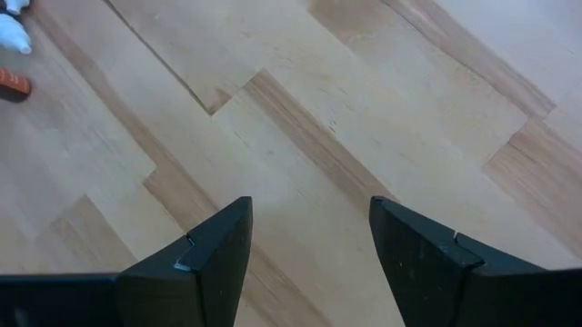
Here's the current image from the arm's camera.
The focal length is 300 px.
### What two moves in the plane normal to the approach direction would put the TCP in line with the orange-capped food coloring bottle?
Left by 18.0cm / up by 3.8cm

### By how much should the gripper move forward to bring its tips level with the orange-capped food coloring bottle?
8.9cm

